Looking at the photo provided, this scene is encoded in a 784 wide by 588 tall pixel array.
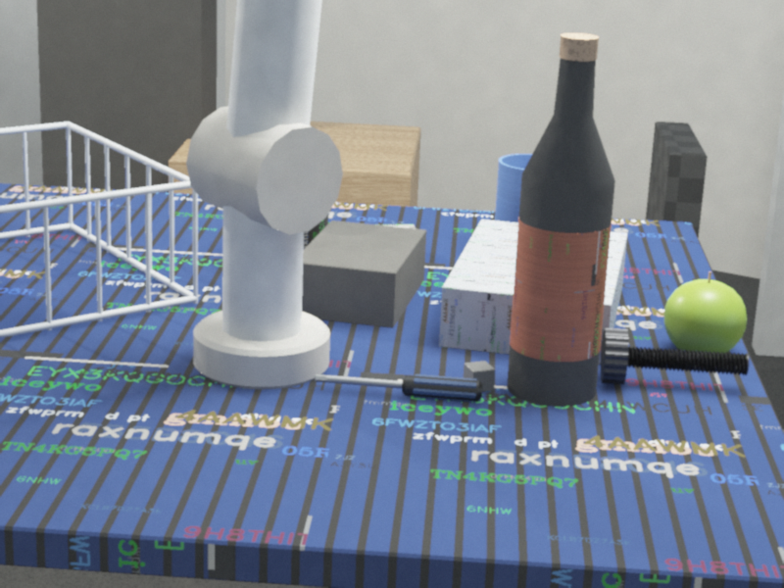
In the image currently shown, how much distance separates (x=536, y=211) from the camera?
47.77 inches

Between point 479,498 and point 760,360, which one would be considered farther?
point 760,360

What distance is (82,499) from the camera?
1.063 metres

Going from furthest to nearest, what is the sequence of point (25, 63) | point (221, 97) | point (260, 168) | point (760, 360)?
point (221, 97) → point (25, 63) → point (760, 360) → point (260, 168)

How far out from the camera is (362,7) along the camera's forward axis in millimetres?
4718

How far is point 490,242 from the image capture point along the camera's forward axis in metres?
1.494

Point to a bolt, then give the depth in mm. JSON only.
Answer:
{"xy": [665, 360], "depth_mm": 1296}

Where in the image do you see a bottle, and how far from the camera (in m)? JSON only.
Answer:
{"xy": [563, 244], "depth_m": 1.211}

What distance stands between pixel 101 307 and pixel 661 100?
10.344 feet

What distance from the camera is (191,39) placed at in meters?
3.049

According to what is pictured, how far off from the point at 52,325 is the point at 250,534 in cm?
43.2

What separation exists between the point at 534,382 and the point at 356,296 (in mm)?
233

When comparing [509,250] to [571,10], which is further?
[571,10]

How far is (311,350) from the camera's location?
4.172 feet

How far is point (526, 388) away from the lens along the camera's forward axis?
1260 millimetres

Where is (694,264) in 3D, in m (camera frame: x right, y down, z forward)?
(0.330, -0.033, 1.650)

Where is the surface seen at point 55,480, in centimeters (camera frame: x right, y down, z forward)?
(-24.2, 13.4, 108.9)

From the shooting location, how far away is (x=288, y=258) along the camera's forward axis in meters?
1.260

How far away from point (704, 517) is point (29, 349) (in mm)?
607
